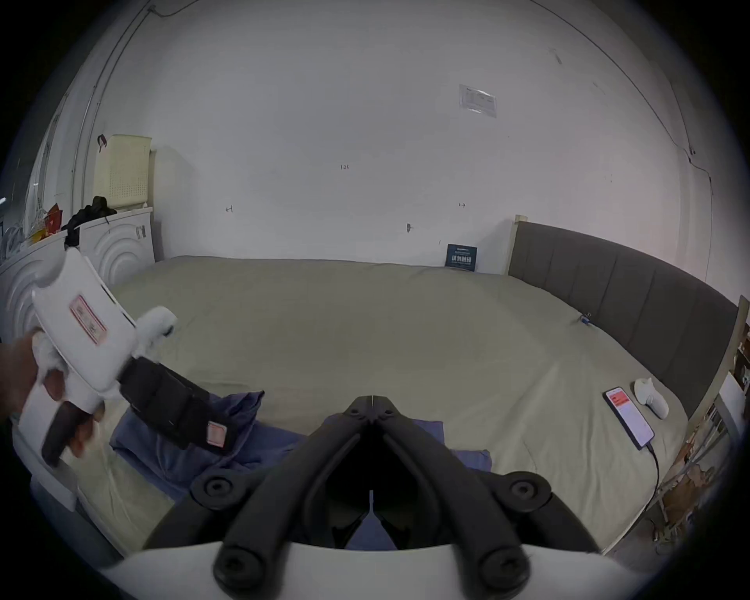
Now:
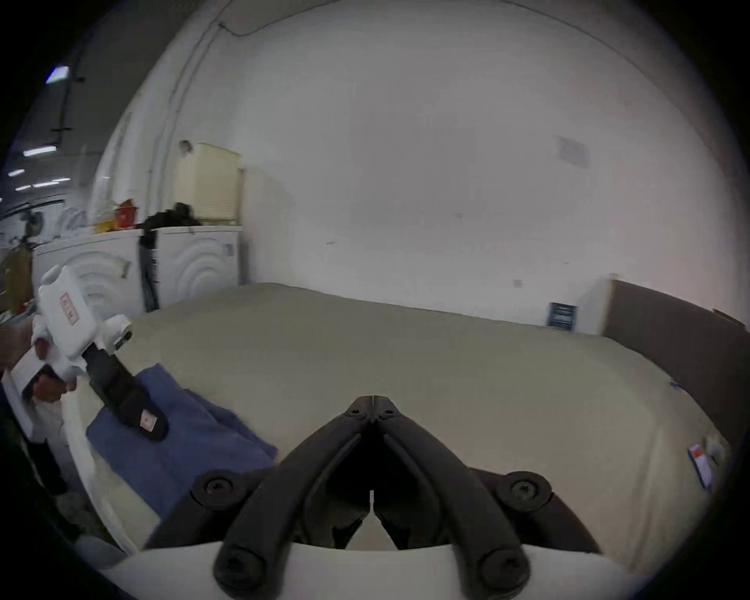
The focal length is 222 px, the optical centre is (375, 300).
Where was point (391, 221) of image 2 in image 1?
[281, 180]
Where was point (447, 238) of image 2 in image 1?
[334, 190]
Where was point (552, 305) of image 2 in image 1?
[450, 246]
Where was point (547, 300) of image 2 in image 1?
[445, 242]
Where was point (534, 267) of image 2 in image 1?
[427, 211]
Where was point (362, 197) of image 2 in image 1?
[255, 161]
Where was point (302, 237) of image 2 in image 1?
[206, 207]
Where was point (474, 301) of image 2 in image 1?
[366, 248]
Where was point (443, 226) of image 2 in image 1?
[331, 179]
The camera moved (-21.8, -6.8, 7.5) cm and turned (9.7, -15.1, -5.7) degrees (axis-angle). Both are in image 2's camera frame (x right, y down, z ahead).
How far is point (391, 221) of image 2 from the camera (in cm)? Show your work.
Match in image 1: (281, 180)
Lens distortion: too large to triangulate
Estimated depth ≈ 103.2 cm
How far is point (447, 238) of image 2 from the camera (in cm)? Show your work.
Match in image 1: (334, 190)
Lens distortion: too large to triangulate
Estimated depth ≈ 98.5 cm
